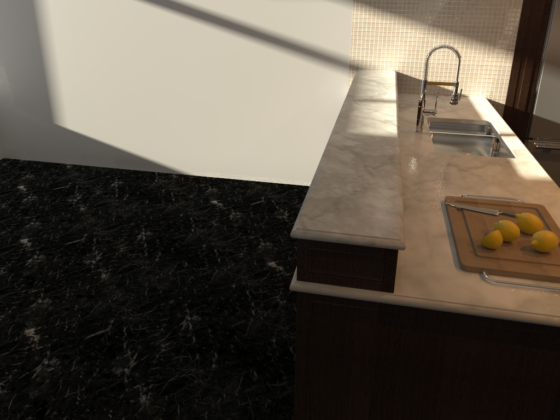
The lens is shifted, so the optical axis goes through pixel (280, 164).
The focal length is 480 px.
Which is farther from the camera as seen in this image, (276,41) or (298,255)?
(276,41)

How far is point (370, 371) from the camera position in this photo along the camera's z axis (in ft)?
5.14

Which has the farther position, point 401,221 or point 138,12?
point 138,12

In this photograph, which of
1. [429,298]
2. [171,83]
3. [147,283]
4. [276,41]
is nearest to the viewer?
[429,298]

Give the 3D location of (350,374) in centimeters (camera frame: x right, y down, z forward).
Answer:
(23, 69, 159)

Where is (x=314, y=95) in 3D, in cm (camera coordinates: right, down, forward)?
(29, -59, 417)

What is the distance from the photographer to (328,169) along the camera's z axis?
1.85 metres

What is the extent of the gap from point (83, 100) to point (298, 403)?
12.7ft

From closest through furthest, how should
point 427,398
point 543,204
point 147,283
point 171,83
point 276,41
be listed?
point 427,398 < point 543,204 < point 147,283 < point 276,41 < point 171,83

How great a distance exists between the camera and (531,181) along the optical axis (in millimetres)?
2243

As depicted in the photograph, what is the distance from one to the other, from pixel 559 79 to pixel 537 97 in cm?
20

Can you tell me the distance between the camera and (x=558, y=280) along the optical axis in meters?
1.48

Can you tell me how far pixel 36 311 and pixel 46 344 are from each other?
313 millimetres

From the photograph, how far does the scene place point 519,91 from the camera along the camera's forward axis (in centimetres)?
380

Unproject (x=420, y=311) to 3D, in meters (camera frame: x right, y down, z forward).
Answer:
(0.42, 0.44, 1.44)

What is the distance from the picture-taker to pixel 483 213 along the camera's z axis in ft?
6.18

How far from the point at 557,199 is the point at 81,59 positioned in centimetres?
408

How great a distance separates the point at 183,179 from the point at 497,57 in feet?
9.56

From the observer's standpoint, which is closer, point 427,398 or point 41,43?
point 427,398

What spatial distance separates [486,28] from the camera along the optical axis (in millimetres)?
3698

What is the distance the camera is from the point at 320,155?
4.34 m

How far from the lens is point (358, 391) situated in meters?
1.61

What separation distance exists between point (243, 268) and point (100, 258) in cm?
98
